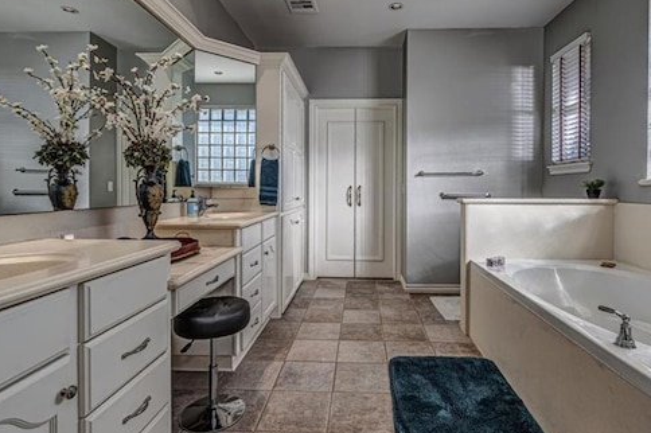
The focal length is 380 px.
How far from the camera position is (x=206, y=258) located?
1858 mm

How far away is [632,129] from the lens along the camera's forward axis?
2.37m

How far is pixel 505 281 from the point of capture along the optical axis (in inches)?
83.3

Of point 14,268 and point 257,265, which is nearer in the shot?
point 14,268

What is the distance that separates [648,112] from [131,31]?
3047 millimetres

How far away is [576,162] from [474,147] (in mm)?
945

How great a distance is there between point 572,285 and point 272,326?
2144mm

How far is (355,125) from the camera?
4.23m

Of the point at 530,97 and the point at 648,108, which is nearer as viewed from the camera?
the point at 648,108

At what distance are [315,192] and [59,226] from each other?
9.62ft

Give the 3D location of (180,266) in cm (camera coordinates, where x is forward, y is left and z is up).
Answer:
(170, 62, -21)

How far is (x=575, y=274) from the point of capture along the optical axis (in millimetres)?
2371

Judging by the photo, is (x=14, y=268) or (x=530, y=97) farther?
(x=530, y=97)

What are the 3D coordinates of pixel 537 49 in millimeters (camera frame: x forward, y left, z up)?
(3574, -2157, 1702)

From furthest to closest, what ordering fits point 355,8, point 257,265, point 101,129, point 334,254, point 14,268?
point 334,254 → point 355,8 → point 257,265 → point 101,129 → point 14,268

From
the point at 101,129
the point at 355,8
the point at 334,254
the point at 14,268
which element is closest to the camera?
the point at 14,268

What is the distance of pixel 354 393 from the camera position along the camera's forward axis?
80.5 inches

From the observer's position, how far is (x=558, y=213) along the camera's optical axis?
8.47 feet

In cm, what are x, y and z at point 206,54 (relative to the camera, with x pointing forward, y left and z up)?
(269, 85, 117)

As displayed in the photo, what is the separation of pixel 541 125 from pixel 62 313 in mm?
4058

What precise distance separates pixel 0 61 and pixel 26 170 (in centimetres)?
37

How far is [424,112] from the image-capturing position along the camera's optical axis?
3725 mm

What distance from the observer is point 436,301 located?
3568 millimetres
